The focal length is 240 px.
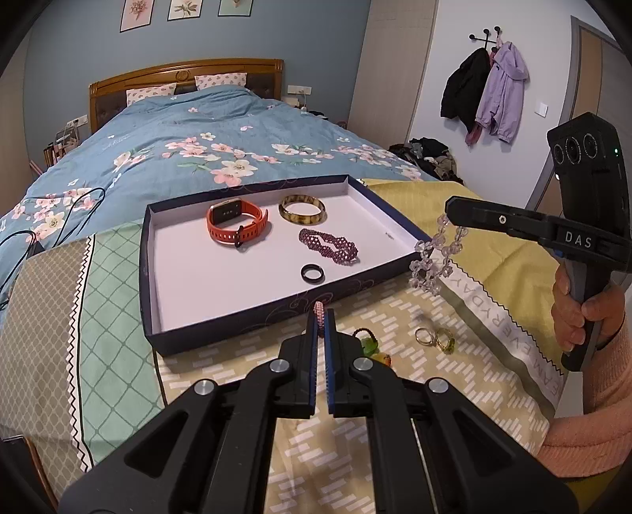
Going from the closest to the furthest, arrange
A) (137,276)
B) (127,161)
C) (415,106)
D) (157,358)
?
(157,358)
(137,276)
(127,161)
(415,106)

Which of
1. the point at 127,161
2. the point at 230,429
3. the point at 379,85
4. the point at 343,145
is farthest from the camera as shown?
the point at 379,85

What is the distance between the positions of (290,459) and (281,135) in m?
1.102

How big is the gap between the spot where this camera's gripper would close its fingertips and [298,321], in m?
0.073

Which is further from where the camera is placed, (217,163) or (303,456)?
(217,163)

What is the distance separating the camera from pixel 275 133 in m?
0.989

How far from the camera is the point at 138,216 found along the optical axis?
36.1cm

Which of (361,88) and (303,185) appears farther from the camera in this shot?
(361,88)

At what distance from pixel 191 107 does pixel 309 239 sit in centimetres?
167.3

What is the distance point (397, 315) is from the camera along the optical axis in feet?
0.708

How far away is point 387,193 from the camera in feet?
1.356

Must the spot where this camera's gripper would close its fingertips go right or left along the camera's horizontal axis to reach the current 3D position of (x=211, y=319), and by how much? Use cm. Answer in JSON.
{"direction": "left", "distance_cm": 7.1}

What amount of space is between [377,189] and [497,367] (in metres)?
0.339

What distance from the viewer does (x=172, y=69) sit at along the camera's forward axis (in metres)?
1.301

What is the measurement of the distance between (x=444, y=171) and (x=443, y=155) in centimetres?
12.4

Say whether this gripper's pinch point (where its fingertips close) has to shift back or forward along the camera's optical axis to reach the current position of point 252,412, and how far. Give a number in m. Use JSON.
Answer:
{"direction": "back", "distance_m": 0.075}

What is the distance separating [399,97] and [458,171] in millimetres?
892

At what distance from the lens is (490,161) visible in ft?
4.205

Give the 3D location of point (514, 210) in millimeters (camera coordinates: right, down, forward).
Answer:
(128, -29, 118)

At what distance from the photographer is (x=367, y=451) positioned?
0.395 feet

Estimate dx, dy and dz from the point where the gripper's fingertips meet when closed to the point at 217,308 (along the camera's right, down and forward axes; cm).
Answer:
(-8.6, 1.1, 6.0)

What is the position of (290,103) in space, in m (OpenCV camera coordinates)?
(-0.277, -1.515, 2.090)

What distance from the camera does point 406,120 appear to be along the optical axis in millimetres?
1821

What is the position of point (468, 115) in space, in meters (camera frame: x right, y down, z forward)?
(0.995, -0.922, 1.189)

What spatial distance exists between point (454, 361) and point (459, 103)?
1732 millimetres

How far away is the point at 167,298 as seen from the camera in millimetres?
186

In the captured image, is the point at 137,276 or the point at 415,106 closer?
the point at 137,276
